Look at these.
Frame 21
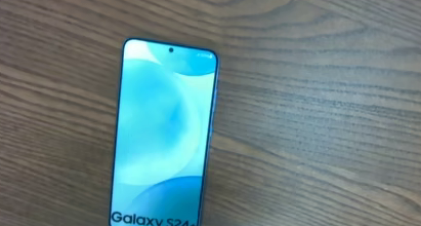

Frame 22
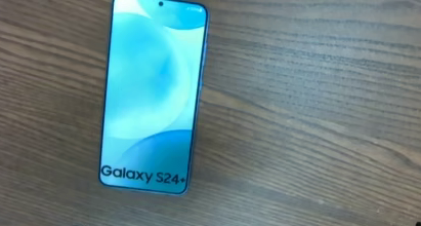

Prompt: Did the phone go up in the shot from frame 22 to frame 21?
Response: No.

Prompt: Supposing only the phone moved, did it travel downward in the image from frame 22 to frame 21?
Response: Yes.

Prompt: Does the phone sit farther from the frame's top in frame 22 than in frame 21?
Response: No.

